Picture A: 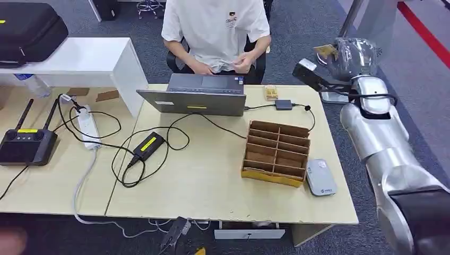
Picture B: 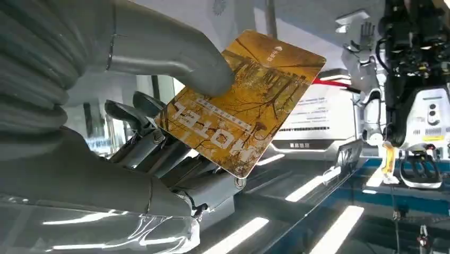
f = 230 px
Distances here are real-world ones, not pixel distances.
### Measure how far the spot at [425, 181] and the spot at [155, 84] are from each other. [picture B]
approx. 3.14 meters

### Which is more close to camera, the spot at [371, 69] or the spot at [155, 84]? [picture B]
the spot at [371, 69]

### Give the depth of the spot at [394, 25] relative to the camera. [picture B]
approx. 1.47 meters

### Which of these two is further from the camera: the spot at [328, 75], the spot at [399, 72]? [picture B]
the spot at [328, 75]

